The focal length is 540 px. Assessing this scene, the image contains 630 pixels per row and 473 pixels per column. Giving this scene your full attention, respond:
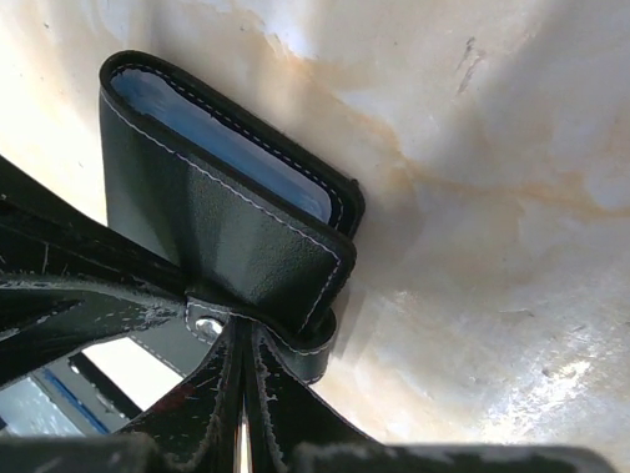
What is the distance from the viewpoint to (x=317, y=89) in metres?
0.112

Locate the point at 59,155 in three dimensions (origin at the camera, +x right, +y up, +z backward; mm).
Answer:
(-99, 31, -200)

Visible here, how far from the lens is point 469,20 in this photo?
0.288 feet

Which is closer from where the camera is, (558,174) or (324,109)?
(558,174)

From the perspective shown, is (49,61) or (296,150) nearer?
(296,150)

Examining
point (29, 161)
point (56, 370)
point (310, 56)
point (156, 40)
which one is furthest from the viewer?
point (56, 370)

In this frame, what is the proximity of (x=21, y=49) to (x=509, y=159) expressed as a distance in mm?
161

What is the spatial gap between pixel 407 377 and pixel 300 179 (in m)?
0.062

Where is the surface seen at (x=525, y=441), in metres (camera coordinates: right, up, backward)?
(0.049, -0.048, -0.130)

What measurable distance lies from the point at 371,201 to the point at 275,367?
0.135 ft

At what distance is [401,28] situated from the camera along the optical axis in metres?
0.095

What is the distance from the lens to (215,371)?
0.103 metres

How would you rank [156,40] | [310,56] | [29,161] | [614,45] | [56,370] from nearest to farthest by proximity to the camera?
[614,45], [310,56], [156,40], [29,161], [56,370]

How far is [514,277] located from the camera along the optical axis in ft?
0.356

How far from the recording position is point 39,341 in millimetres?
132

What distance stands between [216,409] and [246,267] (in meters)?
0.054

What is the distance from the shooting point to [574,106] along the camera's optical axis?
3.37 inches

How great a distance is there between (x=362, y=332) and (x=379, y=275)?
23mm

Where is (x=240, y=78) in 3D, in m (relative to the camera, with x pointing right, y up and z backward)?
(-0.017, 0.036, -0.123)

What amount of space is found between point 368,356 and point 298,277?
0.126 ft

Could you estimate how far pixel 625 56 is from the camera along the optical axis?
7.9cm

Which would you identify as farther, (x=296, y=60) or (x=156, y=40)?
(x=156, y=40)

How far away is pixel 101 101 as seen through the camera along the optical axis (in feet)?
0.427
